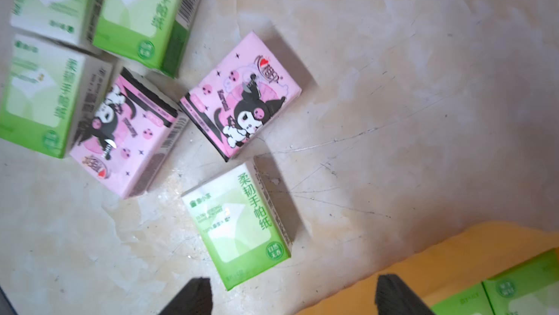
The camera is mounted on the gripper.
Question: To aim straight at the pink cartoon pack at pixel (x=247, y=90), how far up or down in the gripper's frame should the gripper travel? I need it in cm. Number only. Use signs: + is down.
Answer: -4.4

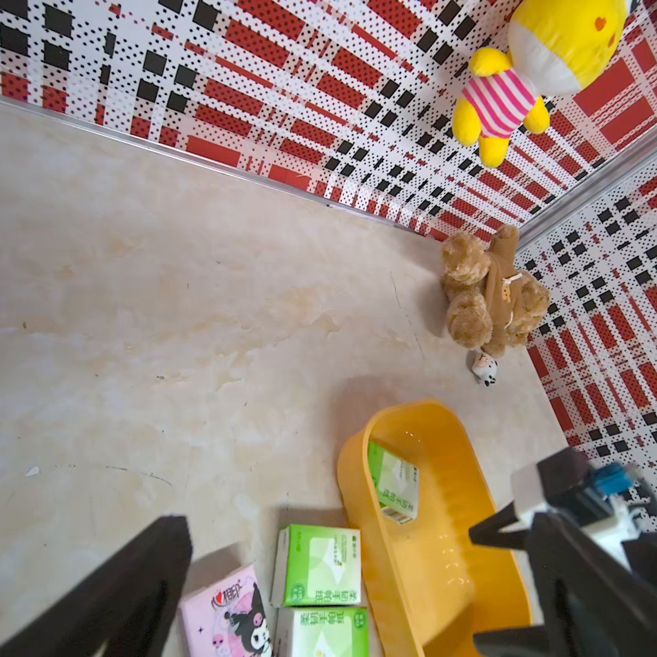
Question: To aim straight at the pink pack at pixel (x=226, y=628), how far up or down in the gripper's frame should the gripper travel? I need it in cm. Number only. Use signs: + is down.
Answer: 20.1

